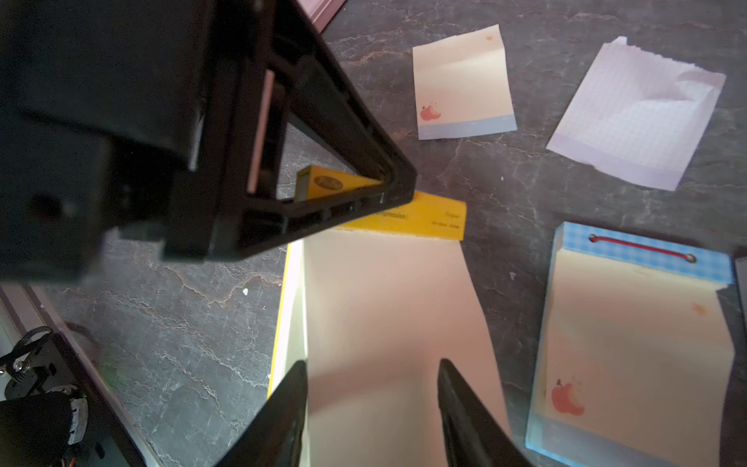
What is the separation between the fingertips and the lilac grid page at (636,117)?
0.284 m
